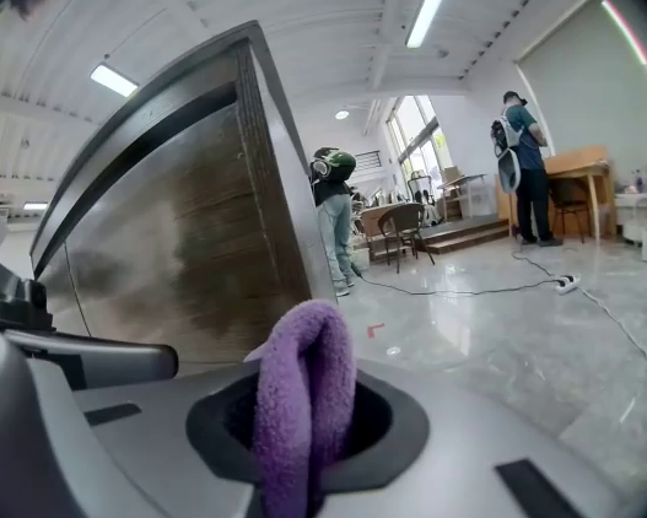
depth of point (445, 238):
231.2 cm
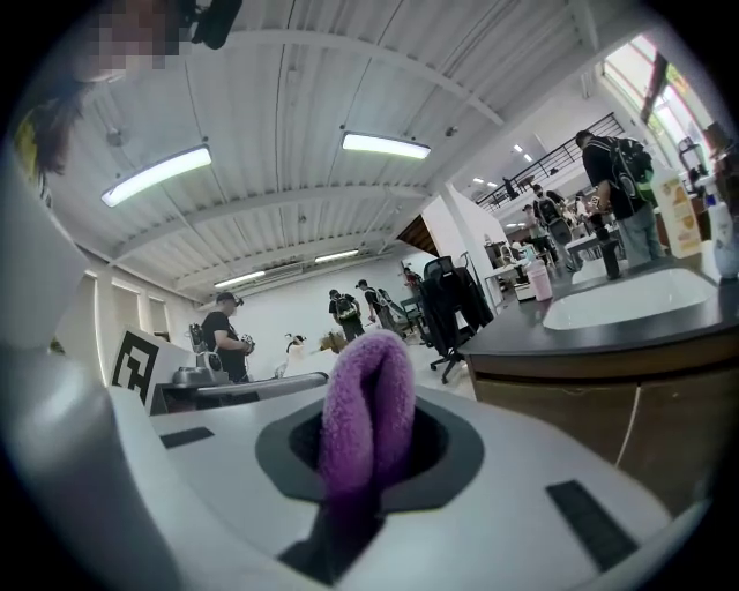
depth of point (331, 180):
222.8 cm
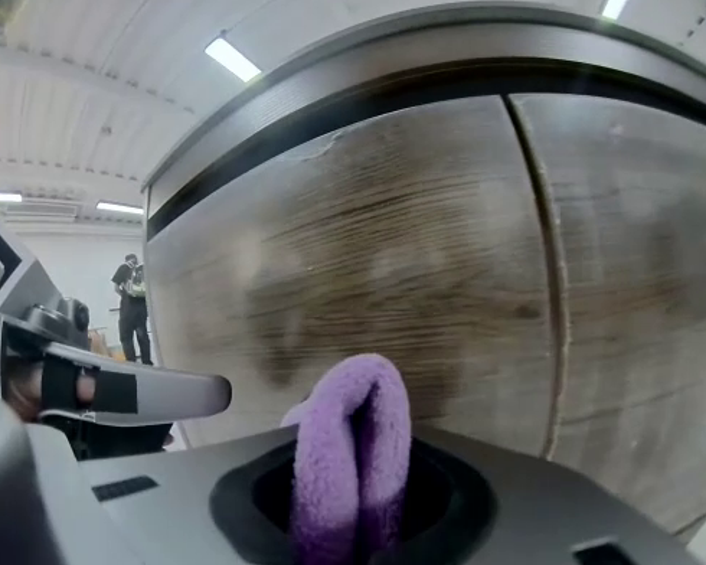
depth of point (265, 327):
14.0 cm
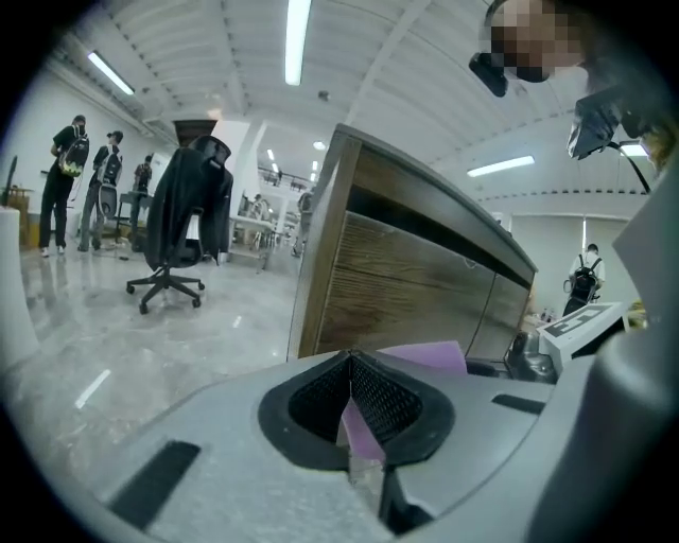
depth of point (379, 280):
18.7 cm
